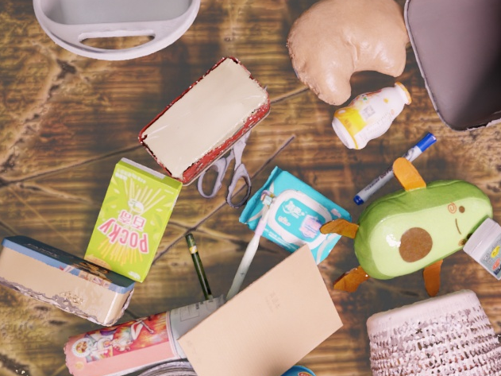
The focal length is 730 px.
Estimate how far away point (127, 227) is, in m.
0.942
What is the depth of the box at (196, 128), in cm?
96.2
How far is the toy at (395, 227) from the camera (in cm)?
98.2
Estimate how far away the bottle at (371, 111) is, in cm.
99.9
